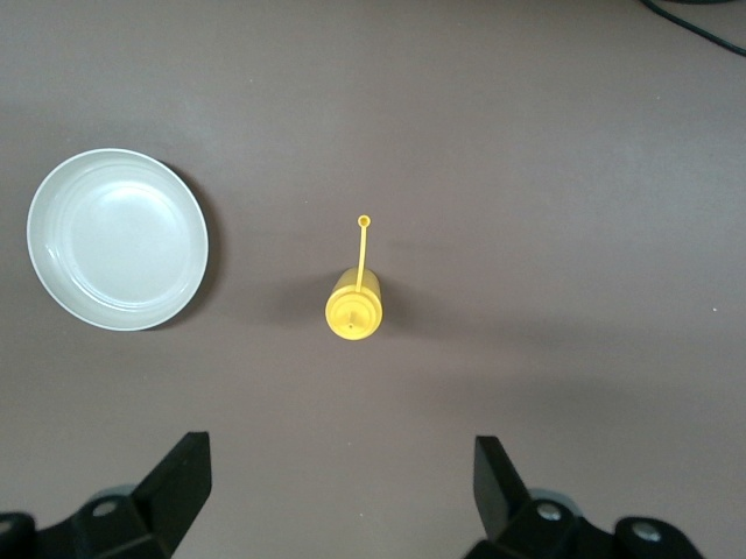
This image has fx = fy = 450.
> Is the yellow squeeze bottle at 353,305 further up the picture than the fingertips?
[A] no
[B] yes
B
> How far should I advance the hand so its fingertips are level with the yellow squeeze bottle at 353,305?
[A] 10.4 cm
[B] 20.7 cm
B
